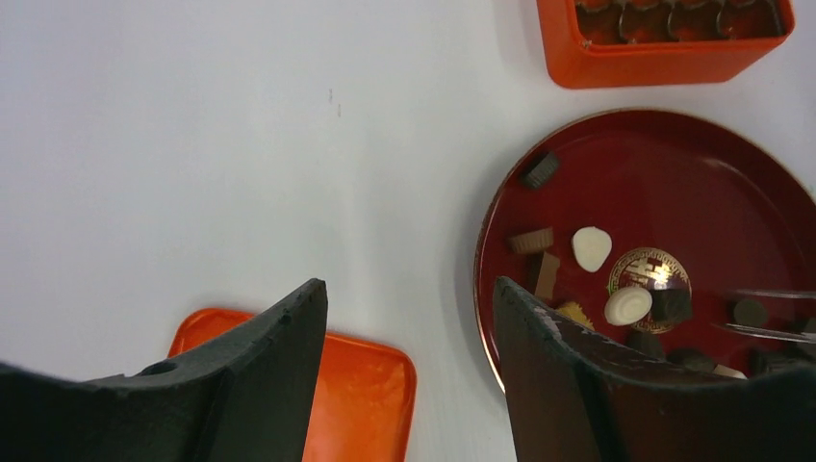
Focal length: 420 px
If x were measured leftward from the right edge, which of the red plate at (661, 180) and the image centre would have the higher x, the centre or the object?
the centre
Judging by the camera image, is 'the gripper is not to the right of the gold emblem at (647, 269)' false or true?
true
